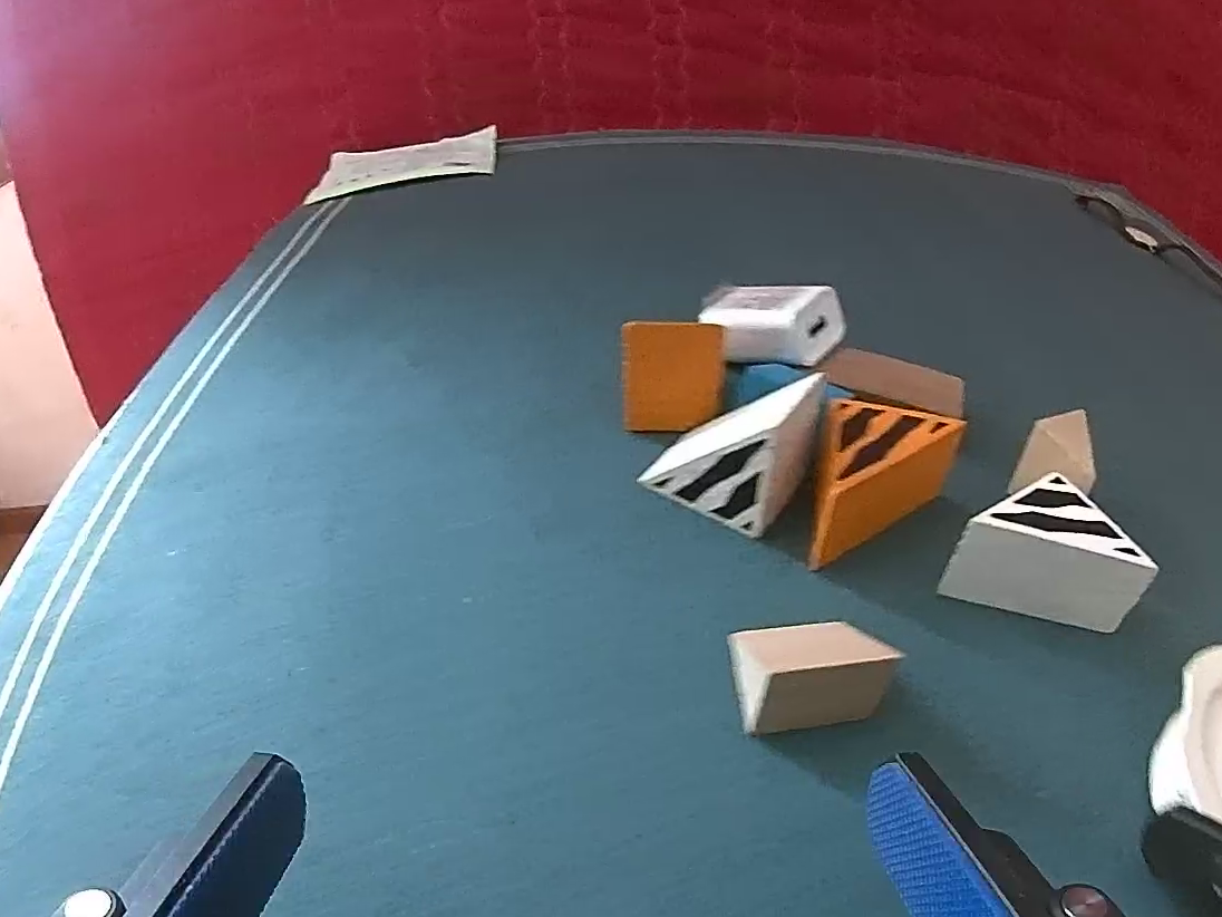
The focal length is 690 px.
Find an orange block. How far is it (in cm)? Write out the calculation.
Position in the image: (670, 366)
Opposite edges: (622, 376), (723, 376)
Apparent size = 723 − 622 = 101 px
Physical size ≈ 3.1 cm
Distance from the camera = focal length × physical size ÷ apparent size = 690 × 3.1 ÷ 101 = 21.2 cm
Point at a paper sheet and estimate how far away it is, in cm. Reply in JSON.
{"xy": [453, 154], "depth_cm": 46.6}
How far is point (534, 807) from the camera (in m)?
0.14
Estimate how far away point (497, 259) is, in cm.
32.7
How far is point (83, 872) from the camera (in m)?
0.12
